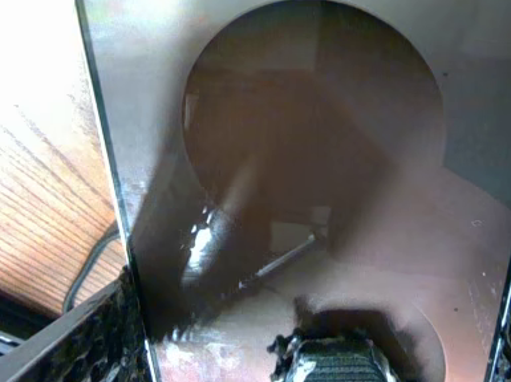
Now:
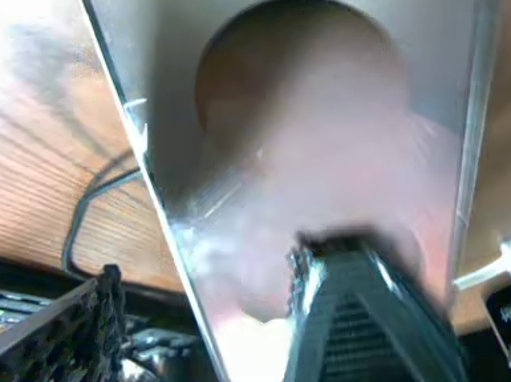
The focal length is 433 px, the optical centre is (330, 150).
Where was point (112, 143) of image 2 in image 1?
hidden
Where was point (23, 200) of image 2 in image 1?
[41, 232]
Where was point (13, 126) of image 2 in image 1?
[53, 153]
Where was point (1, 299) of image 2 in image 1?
out of view
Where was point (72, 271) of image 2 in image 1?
hidden
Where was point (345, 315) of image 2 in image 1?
out of view
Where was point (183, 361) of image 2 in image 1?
out of view
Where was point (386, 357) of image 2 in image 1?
out of view
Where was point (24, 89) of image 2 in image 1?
[73, 116]
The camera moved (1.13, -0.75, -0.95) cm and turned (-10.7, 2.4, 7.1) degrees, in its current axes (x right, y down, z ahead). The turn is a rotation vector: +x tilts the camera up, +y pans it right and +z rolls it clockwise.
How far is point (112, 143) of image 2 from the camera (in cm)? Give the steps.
Match in image 1: hidden, so can't triangulate
Estimated depth ≈ 22.6 cm
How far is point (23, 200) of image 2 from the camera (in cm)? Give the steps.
Match in image 1: (41, 232)
Lens distortion: small
With the camera's turn undone = (41, 232) rotated by (10.7, -2.4, -7.1) degrees = (29, 188)
Disparity in y = 188 - 200 = -12 px
Pixels from centre = 188 - 150 = 38 px
Depth = (focal length × move down - pixels from centre × move ahead) / disparity = (433 × (-0.75) - 38 × (-0.95)) / (-12) = (-324.75 - (-36.1)) / (-12) = -288.65 / (-12) = 24.1 cm
